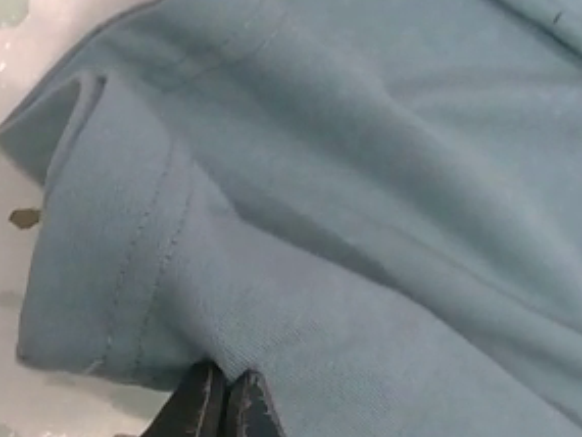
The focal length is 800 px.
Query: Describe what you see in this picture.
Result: A dark gripper is pinching a piece of blue-grey fabric with a stitched hem, which lies in folds on a pale surface.
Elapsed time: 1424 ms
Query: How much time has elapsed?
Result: The elapsed time is 1424 ms.
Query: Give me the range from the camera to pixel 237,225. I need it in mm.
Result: 187
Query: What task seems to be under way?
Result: Handling or folding fabric
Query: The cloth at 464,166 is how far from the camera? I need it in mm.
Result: 226
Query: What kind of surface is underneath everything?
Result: It is a pale, whitish surface with a few coloured marks on it.
